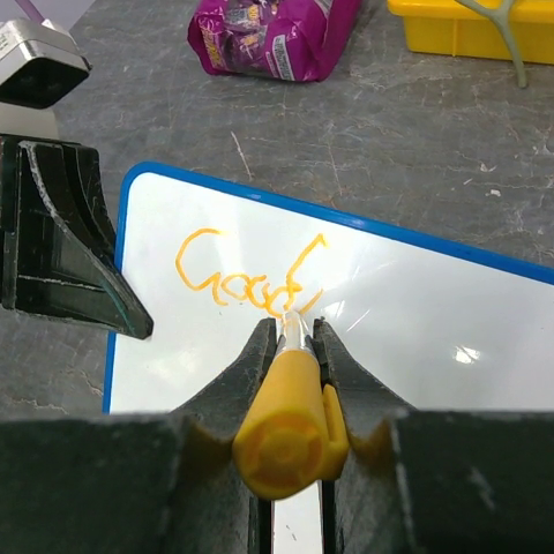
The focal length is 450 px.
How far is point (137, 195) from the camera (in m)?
0.25
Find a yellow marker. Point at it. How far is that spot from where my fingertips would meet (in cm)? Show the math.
Where the fingertips would meet: pixel (296, 333), depth ≈ 14.9 cm
Yellow marker: pixel (290, 444), depth ≈ 6.5 cm
Ahead = object depth - fingertip depth = 6.5 - 14.9 = -8.4 cm
Right of the fingertips ≈ 0.0 cm
Down from the fingertips ≈ 0.6 cm
Total distance = √(ahead² + right² + down²) = √((-8.4)² + 0.0² + 0.6²) = 8.4 cm
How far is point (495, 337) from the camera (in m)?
0.19
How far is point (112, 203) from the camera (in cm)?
45.5
